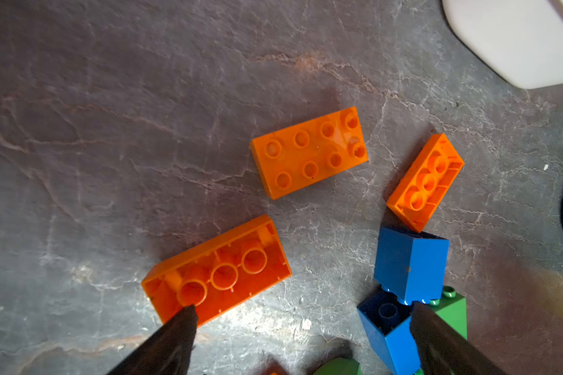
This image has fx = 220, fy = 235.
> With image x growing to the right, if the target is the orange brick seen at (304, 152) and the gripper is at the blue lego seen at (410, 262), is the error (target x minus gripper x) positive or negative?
negative
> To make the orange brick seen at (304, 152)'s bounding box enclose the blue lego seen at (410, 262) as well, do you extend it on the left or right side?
right
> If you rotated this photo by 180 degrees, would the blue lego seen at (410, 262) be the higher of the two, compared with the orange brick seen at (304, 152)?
yes
